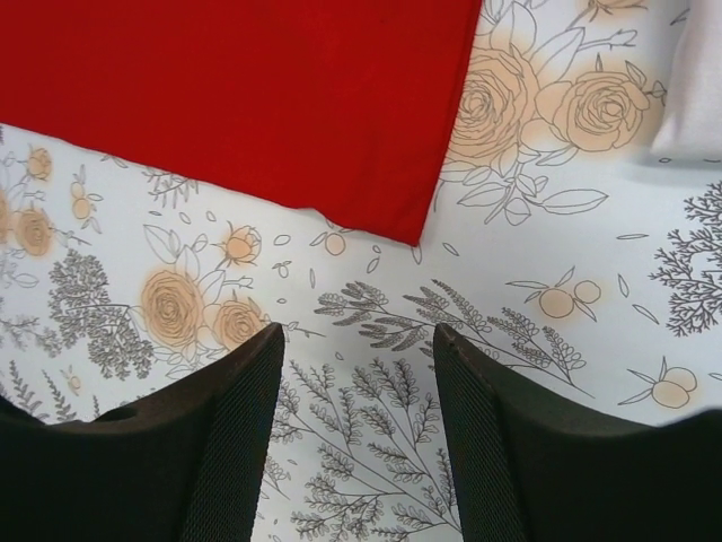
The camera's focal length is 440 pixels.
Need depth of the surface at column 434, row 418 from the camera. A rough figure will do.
0.18 metres.
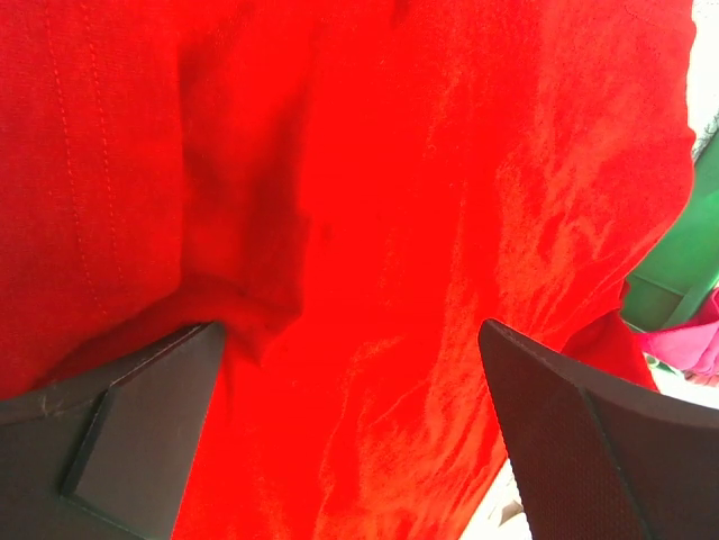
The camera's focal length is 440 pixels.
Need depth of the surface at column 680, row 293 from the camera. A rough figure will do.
0.35 metres.
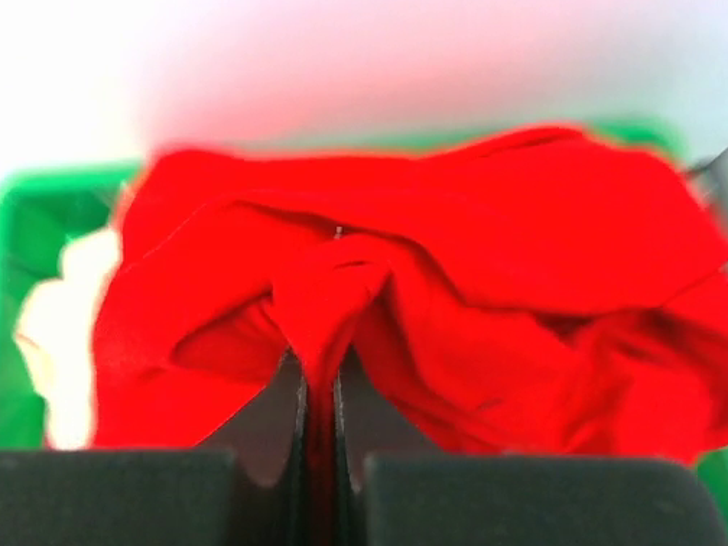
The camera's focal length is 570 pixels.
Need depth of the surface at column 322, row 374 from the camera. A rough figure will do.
0.11 metres.
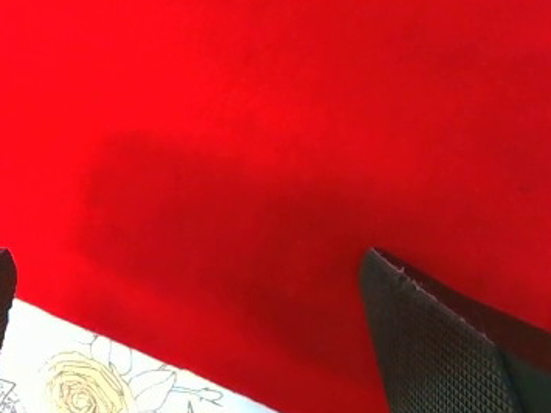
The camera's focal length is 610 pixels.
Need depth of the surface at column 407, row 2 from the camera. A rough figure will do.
0.14 metres.
